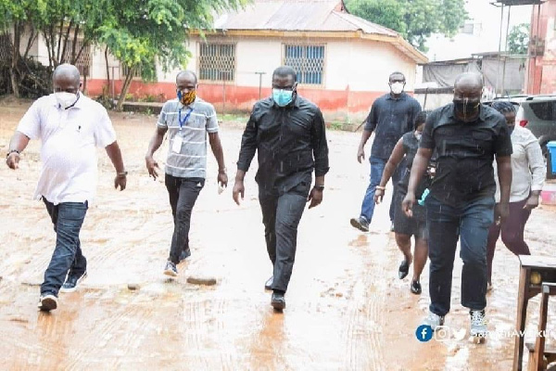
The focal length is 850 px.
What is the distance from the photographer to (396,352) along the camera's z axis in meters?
5.34

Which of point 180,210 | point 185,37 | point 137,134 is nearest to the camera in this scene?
point 180,210

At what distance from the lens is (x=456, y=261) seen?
8367mm

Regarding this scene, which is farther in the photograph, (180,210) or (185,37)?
(185,37)

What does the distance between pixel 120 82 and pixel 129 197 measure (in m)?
22.3

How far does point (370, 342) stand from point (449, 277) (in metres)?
0.70

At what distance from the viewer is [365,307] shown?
6465 mm

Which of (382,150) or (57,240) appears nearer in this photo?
(57,240)

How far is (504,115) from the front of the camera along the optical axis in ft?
20.2

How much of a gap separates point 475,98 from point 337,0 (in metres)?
26.5

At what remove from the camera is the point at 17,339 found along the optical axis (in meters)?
5.40

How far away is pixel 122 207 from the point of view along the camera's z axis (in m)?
10.9

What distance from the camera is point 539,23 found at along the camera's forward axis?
93.9 ft

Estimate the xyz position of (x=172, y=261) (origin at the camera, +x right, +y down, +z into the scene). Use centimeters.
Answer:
(-90, 64, 723)

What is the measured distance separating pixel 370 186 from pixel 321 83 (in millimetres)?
20668

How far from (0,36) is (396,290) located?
26.3 meters

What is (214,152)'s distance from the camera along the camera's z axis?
7.41 meters

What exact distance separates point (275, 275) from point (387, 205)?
573 centimetres

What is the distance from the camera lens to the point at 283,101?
6.27 meters

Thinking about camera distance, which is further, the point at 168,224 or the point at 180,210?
the point at 168,224

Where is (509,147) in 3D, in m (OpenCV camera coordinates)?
(1.50, -0.25, 5.50)

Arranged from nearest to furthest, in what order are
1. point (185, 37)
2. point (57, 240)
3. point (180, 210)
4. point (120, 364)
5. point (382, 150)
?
point (120, 364) < point (57, 240) < point (180, 210) < point (382, 150) < point (185, 37)

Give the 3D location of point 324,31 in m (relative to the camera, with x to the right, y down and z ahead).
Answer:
(1.59, -5.20, 28.77)
